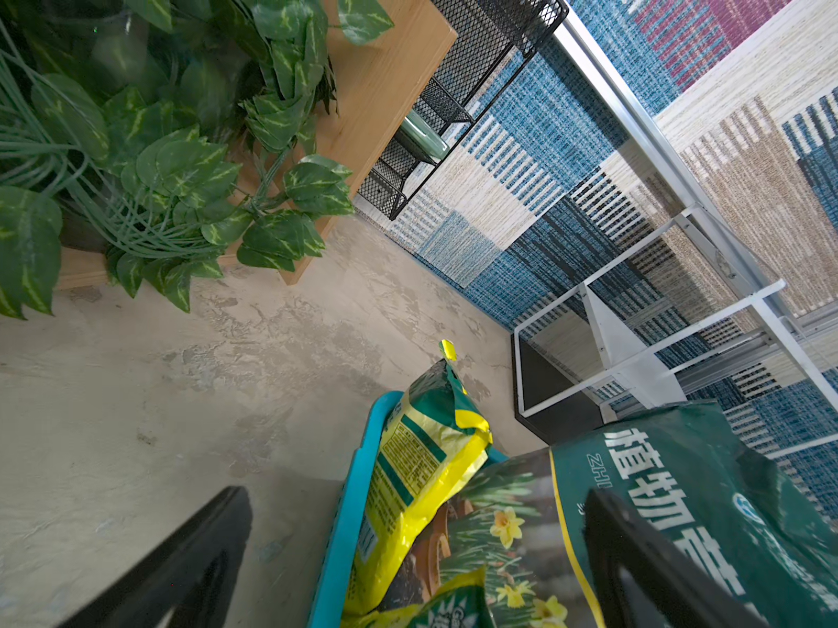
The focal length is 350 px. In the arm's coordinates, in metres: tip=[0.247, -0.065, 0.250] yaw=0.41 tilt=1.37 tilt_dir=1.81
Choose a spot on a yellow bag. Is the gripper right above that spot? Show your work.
Yellow bag: at (435, 437)
Going straight down, the gripper lands at: (179, 627)
Error right in the image ≈ 0.080 m
Error up in the image ≈ 0.082 m
Image right, in the arm's axes = (cos(yaw), sin(yaw)) = (cos(0.41), sin(0.41)) = (0.917, 0.399)
Image up, in the arm's axes = (-sin(yaw), cos(yaw)) = (-0.399, 0.917)
Move = error right × image right + error up × image up = 0.080 × (0.917, 0.399) + 0.082 × (-0.399, 0.917) = (0.041, 0.107) m
Goal = tip + move = (0.247, -0.065) + (0.041, 0.107) = (0.288, 0.042) m
Distance to move = √(0.041² + 0.107²) = 0.115 m
Lined up (within 0.02 m)? 0.115 ≥ 0.02, so no
